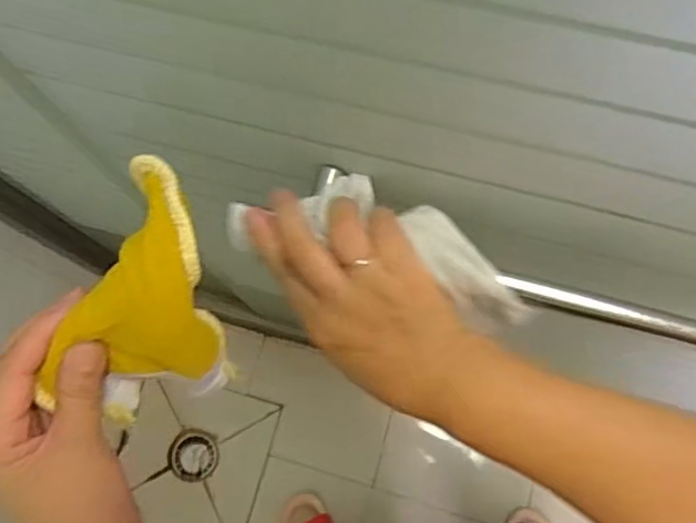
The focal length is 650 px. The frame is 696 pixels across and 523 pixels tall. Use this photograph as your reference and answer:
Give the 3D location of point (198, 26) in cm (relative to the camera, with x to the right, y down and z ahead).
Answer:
(-7.1, -11.1, 30.8)

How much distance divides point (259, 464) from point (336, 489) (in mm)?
158

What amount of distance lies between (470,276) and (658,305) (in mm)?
193

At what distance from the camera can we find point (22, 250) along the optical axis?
36.75 inches

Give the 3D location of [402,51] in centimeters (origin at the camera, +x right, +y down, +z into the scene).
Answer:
(2.3, -8.8, 27.4)

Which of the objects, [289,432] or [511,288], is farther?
[289,432]

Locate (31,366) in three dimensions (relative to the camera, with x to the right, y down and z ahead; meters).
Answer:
(-0.145, 0.048, 0.299)

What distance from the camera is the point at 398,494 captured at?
1249 millimetres

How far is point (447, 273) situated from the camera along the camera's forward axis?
383mm

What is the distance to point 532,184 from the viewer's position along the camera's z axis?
36.2 centimetres

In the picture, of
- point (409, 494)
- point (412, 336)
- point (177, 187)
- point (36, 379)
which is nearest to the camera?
point (177, 187)

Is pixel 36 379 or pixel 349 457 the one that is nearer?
pixel 36 379

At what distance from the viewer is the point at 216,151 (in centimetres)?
45.3

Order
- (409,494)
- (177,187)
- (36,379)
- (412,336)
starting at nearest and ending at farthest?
(177,187)
(36,379)
(412,336)
(409,494)

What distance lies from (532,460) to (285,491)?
39.65 inches

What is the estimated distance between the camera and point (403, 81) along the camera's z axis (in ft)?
0.973

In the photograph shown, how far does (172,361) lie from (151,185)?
8.5 centimetres

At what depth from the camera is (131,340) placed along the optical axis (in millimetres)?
304

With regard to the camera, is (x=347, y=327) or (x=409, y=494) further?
(x=409, y=494)

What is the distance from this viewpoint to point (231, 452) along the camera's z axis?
1.299 metres

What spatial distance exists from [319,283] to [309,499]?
982 millimetres

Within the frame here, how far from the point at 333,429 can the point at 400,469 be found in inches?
5.94

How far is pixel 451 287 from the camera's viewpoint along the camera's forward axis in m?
0.385
